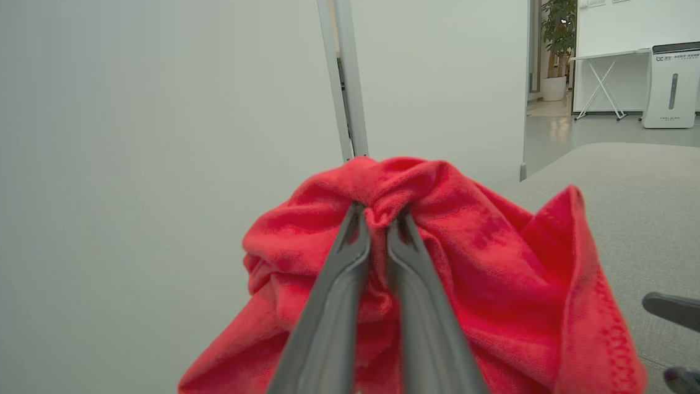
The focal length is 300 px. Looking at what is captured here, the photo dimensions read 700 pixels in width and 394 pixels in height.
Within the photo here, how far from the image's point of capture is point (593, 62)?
3.145 meters

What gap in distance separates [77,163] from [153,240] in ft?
0.533

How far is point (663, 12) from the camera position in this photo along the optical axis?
2.491 meters

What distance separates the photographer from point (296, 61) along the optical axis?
25.34 inches

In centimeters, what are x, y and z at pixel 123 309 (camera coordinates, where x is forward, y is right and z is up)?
(53.0, -38.7, -19.3)

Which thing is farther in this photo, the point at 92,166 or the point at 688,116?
the point at 688,116

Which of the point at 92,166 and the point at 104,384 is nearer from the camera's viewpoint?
the point at 92,166

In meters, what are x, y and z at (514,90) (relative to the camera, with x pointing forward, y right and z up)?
(1.222, 0.695, 0.451)

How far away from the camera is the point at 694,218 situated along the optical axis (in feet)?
1.637

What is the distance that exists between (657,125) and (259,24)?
3.645m

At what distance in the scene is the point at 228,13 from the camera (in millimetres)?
549

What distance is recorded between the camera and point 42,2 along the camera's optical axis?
0.401m

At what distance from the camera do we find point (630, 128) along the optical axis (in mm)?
2761

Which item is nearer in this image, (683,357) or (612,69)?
(683,357)

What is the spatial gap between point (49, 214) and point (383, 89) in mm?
709

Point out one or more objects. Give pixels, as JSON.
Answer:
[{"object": "bunched red shirt", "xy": [455, 275]}]

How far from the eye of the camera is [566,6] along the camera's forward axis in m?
3.890

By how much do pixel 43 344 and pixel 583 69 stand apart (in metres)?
4.556
